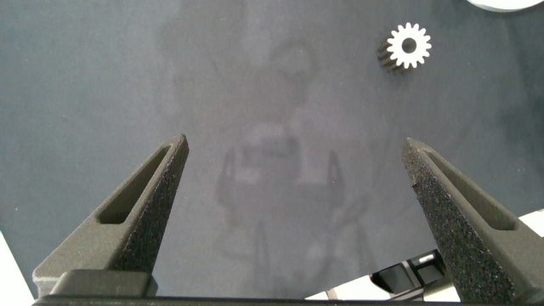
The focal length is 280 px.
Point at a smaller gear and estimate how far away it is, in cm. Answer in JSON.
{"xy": [403, 51], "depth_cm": 27.9}
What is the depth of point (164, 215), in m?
0.099
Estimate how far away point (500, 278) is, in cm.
6.8
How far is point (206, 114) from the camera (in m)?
0.290
